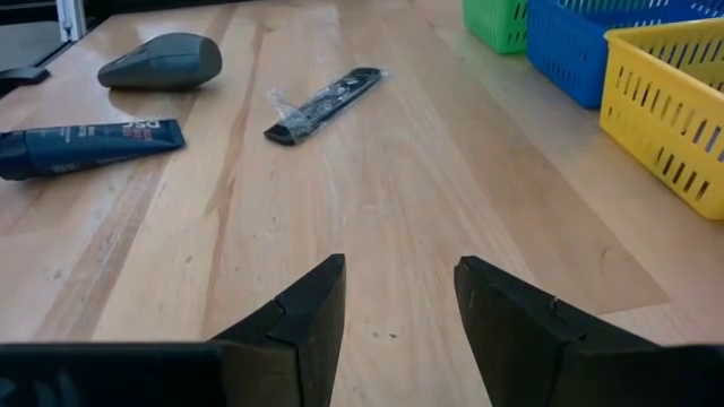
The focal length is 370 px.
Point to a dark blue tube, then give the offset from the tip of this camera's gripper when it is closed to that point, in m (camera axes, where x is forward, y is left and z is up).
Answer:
(92, 147), offset (0.119, 0.180, 0.055)

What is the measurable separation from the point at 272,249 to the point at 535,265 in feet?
0.40

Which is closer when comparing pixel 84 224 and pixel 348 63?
pixel 84 224

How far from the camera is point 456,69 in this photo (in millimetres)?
322

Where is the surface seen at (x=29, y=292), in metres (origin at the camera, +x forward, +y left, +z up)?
(0.167, 0.153, -0.039)

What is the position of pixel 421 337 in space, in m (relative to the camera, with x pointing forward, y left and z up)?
(0.141, -0.022, -0.050)

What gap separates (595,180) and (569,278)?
7.7 cm

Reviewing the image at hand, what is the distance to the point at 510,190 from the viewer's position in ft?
0.66

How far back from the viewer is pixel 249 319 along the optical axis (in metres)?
0.07

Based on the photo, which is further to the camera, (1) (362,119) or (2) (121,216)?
(1) (362,119)

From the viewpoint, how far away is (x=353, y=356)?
0.448 feet

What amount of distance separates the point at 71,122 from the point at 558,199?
350 mm

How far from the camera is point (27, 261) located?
0.593 feet

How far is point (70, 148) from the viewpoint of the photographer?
8.79 inches

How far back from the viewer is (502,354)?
7.8 centimetres

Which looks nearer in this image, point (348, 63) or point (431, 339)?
point (431, 339)

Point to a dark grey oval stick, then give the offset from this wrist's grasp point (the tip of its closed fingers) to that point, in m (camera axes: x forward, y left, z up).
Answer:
(164,60), offset (0.179, 0.168, 0.134)

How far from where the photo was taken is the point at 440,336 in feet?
0.46

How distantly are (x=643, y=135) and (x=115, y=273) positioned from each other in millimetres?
281
